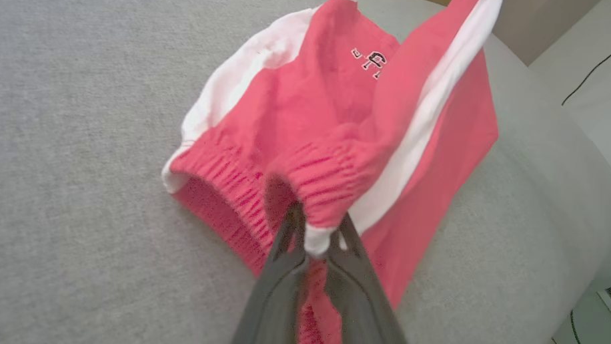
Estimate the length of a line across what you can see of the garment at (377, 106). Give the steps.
True size ≈ 18.6 cm
Endpoints: (256, 35), (475, 165)
Size in pixels = √((475 - 256)² + (165 - 35)²) = 255 px
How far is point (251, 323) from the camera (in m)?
0.06
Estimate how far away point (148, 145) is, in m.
0.16
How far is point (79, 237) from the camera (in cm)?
13.1
